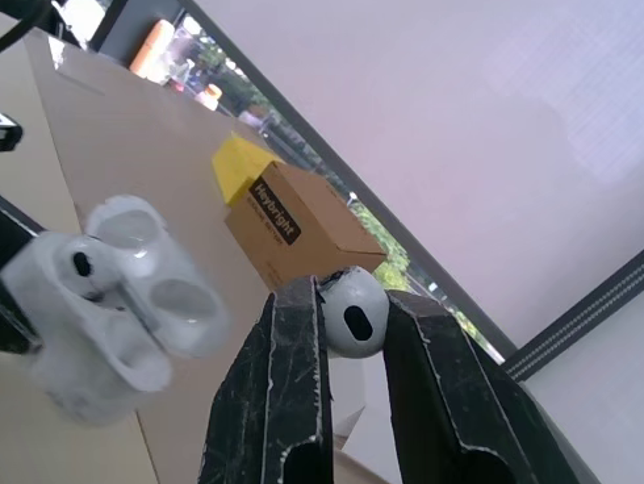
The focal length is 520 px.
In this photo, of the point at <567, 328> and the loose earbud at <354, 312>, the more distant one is the point at <567, 328>.
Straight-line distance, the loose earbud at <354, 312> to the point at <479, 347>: 1.0 inches.
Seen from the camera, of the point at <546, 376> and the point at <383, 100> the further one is the point at <383, 100>.
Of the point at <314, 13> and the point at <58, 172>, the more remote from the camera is the point at <314, 13>.
